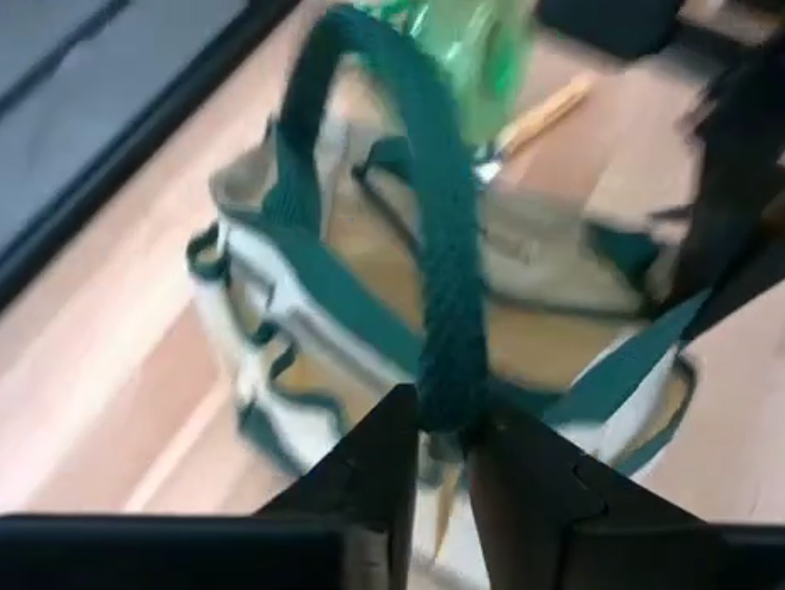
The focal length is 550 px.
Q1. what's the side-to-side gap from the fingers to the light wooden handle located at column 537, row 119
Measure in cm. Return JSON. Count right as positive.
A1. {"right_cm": 9.9}

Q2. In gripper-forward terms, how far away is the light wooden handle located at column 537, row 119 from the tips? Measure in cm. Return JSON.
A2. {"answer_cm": 32.7}

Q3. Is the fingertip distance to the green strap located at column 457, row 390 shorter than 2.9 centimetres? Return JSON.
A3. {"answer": true}

